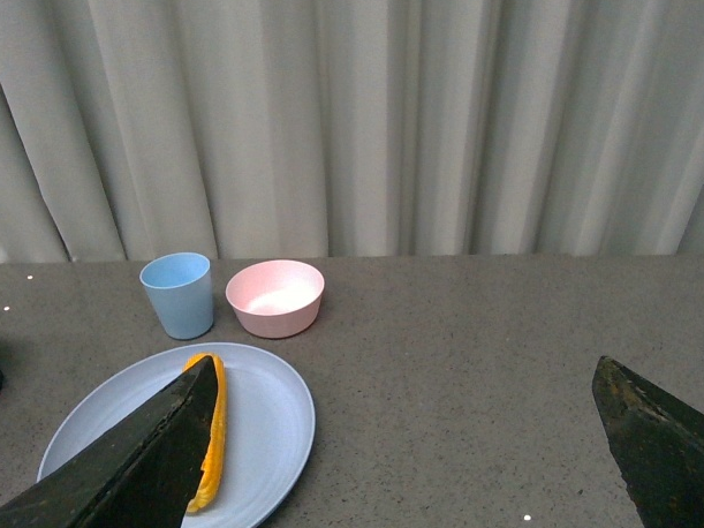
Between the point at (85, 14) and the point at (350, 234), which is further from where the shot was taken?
point at (350, 234)
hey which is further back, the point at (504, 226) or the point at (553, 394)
point at (504, 226)
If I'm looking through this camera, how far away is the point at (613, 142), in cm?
61.3
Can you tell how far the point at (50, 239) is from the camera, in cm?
68.6
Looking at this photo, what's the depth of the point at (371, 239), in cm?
70.5
